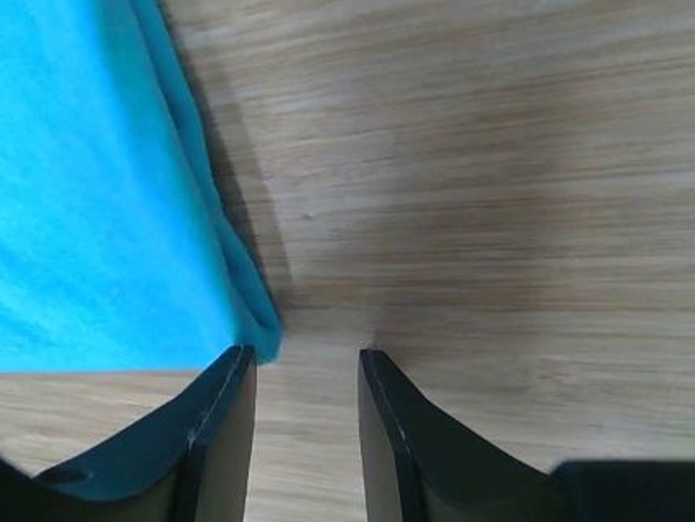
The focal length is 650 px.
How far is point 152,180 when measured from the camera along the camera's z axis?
0.136 meters

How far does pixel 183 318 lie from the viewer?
0.152 m

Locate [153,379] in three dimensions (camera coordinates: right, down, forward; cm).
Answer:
(-5.6, 3.4, 18.3)

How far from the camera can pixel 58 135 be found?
0.141 metres

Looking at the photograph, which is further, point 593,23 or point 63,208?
point 63,208

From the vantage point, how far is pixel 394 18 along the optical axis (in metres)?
0.119

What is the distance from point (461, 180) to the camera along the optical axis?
0.127 metres

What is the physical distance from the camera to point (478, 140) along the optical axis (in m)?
0.122

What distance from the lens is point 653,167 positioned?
11.3 centimetres

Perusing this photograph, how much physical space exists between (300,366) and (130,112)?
0.235 feet

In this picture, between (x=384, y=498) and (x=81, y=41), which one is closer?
(x=384, y=498)

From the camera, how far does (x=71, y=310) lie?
162 millimetres

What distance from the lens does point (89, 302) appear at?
15.9 cm

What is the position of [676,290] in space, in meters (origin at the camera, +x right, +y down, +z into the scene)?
(0.060, 0.005, 0.120)

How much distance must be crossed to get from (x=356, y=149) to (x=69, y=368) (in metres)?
0.105

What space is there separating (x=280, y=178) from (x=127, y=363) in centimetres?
6.7

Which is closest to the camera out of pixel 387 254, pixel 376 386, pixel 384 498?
pixel 384 498

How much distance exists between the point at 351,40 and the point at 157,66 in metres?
0.042

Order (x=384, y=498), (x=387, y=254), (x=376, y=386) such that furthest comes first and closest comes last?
(x=387, y=254), (x=376, y=386), (x=384, y=498)

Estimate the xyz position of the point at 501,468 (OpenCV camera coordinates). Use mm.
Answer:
(19, 26, 79)

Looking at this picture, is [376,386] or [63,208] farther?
[63,208]

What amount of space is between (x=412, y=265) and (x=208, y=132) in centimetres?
5.4

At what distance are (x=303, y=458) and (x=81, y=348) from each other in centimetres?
6.7
